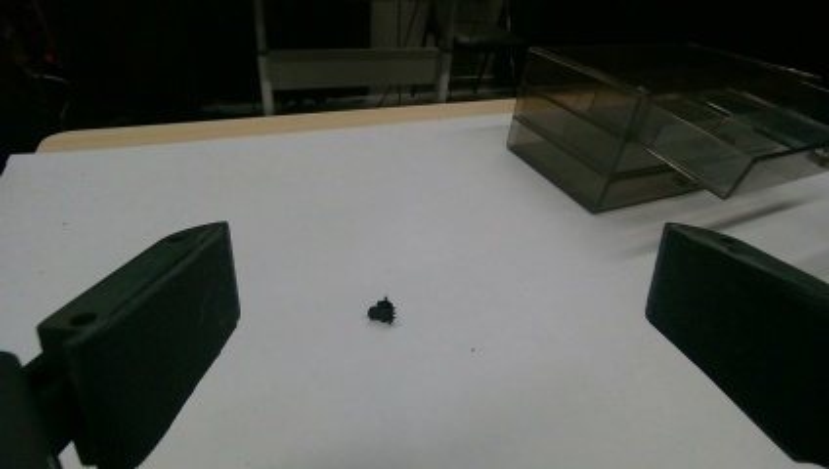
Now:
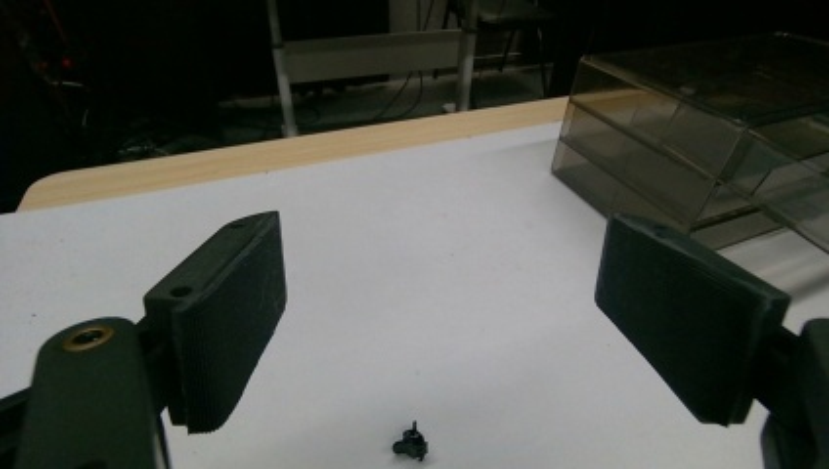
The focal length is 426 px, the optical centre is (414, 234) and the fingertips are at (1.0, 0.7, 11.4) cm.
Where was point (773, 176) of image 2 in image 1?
[666, 132]
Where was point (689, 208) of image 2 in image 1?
[608, 162]
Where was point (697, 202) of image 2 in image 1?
[612, 156]
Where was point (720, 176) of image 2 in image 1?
[627, 134]
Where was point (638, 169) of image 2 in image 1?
[571, 135]
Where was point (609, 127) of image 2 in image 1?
[549, 103]
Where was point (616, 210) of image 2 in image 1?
[559, 174]
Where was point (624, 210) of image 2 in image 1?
[565, 173]
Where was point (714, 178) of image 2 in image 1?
[623, 136]
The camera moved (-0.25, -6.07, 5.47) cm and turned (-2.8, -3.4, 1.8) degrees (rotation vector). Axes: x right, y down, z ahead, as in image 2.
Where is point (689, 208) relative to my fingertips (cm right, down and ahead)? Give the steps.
Same point in image 1: (608, 162)
Lens distortion: small
With the camera's turn undone = (608, 162) rotated by (2.8, 3.4, -1.8) degrees = (639, 131)
Parallax in y = 131 - 208 = -77 px
Pixels from centre = 131 - 234 = -103 px
Depth = (focal length * move down - pixels from centre * move ahead) / parallax = (426 * (-6.07) - (-103) * 5.47) / (-77) = (-2585.82 - (-563.41)) / (-77) = -2022.41 / (-77) = 26.3 cm
Right of the camera ~ 17.1 cm
Down from the camera ~ -1.7 cm
From the fingertips = (right, down, depth) - fingertips = (17.1, -1.7, 26.3) - (1.0, 0.7, 11.4) = (16.1, -2.4, 14.9) cm
Would closing now pinch that exact spot? no
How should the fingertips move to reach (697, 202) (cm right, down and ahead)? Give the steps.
Same point in image 1: (612, 156)
Lens distortion: small
With the camera's turn undone = (612, 156) rotated by (2.8, 3.4, -1.8) degrees = (643, 125)
Parallax in y = 125 - 202 = -77 px
Pixels from centre = 125 - 234 = -109 px
Depth = (focal length * move down - pixels from centre * move ahead) / parallax = (426 * (-6.07) - (-109) * 5.47) / (-77) = (-2585.82 - (-596.23)) / (-77) = -1989.59 / (-77) = 25.8 cm
Right of the camera ~ 17.3 cm
Down from the camera ~ -2.0 cm
From the fingertips = (right, down, depth) - fingertips = (17.3, -2.0, 25.8) - (1.0, 0.7, 11.4) = (16.3, -2.7, 14.4) cm
Would closing now pinch that exact spot? no
